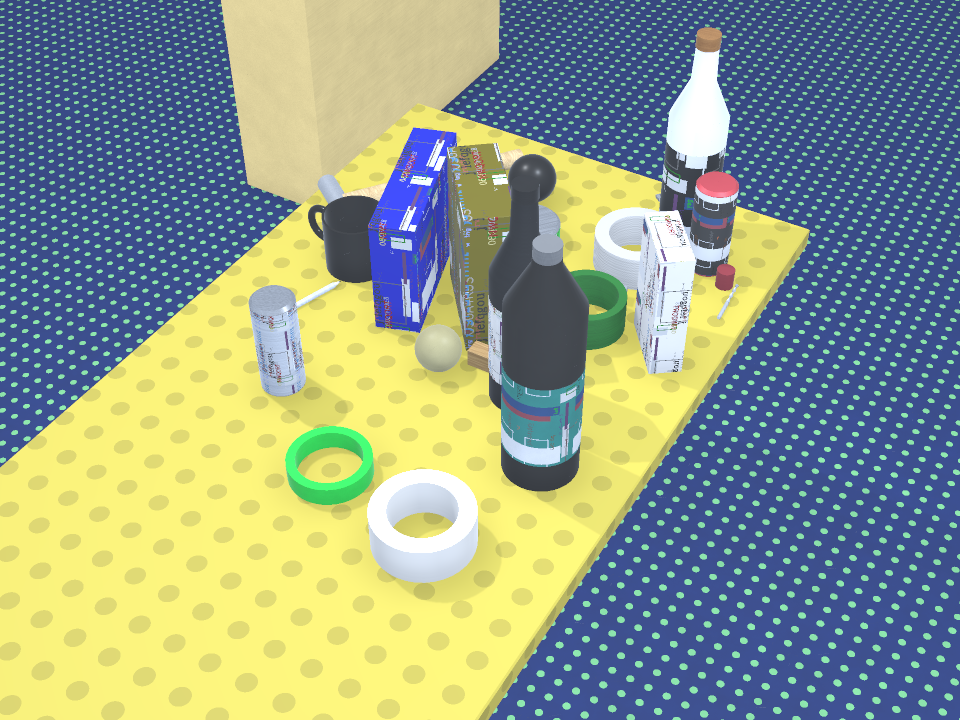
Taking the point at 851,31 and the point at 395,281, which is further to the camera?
the point at 851,31

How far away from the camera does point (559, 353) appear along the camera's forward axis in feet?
4.49

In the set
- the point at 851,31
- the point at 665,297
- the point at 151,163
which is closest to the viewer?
the point at 665,297

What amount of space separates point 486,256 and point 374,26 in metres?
1.39

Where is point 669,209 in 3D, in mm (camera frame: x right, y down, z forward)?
(247, -197, 1785)

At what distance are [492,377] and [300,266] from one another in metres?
0.36

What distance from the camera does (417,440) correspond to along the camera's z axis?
156.3 cm

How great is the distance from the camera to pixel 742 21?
3.52 metres

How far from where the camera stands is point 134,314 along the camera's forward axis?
105.66 inches

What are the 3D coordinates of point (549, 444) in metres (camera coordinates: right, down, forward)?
(0.074, 0.090, 1.454)

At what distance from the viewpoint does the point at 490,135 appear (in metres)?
2.02

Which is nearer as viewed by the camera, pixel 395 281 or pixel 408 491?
pixel 408 491

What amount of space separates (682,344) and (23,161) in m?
1.98

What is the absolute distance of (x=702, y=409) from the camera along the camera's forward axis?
2483mm

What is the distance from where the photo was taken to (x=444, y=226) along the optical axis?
1.75m

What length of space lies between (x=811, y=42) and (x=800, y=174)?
1.918 feet

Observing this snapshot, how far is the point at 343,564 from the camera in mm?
1432
